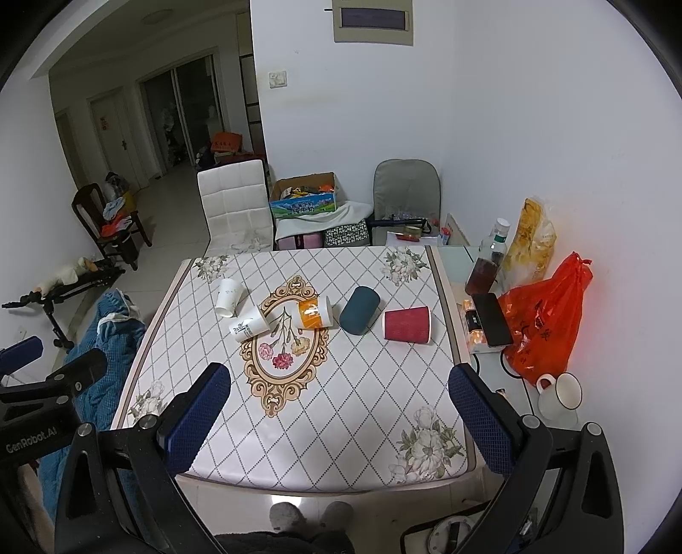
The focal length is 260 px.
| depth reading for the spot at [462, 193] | 43.5 inches |
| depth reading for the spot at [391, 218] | 56.5 inches |
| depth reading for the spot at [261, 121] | 44.5 inches |
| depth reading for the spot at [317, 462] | 16.6 inches |
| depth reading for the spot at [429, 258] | 31.8 inches |
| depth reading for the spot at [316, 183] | 54.9 inches |
